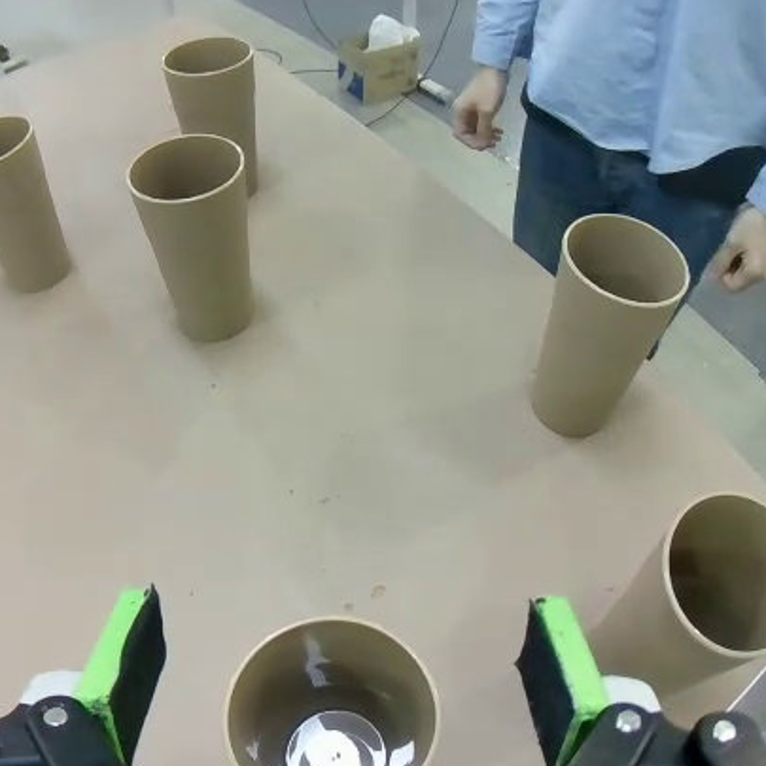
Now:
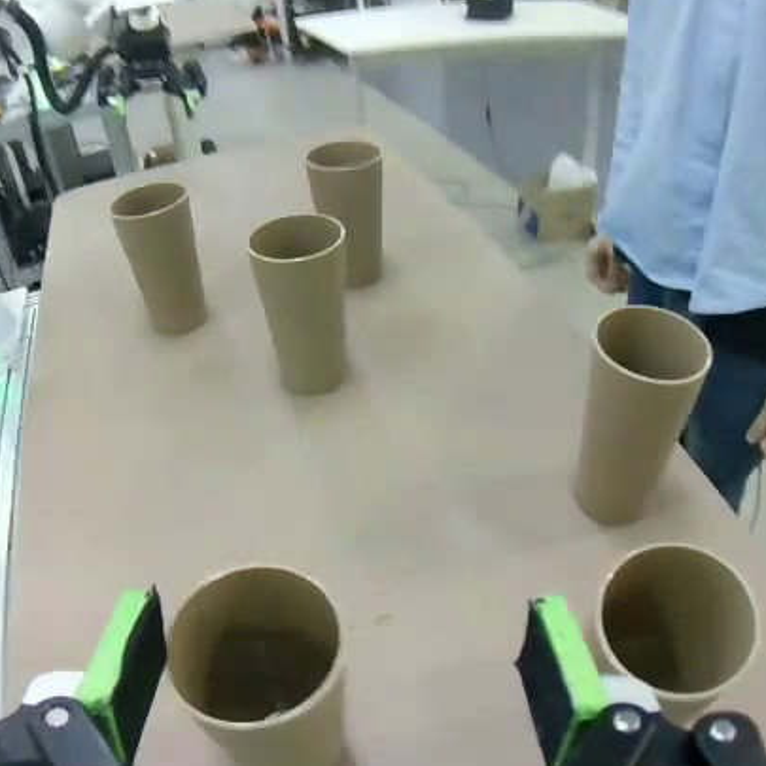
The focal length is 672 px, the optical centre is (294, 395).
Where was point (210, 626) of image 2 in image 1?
[248, 695]
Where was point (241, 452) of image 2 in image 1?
[159, 424]
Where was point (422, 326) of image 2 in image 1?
[319, 237]
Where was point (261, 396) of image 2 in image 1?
[162, 350]
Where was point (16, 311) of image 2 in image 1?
out of view
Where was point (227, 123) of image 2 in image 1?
[18, 26]
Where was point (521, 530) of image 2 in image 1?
[489, 460]
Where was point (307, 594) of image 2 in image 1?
[358, 639]
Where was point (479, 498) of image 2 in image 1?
[436, 430]
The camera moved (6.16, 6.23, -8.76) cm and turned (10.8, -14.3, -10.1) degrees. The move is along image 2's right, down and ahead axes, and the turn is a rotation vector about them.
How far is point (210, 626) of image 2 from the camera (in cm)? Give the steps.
Same point in image 1: (248, 695)
Lens distortion: too large to triangulate
Depth ≈ 33.7 cm
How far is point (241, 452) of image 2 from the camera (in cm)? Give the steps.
Same point in image 1: (159, 424)
Lens distortion: small
With the camera's turn undone = (159, 424) rotated by (-10.8, 14.3, 10.1) degrees = (313, 542)
Shift in y = 542 - 452 = 90 px
Pixels from centre = 542 - 395 = 147 px
Depth = (focal length · move down - pixels from centre · move ahead) / shift = (672 · 6.23 - 147 · (-8.76)) / 90 = (4186.56 - (-1287.72)) / 90 = 5474.28 / 90 = 60.8 cm
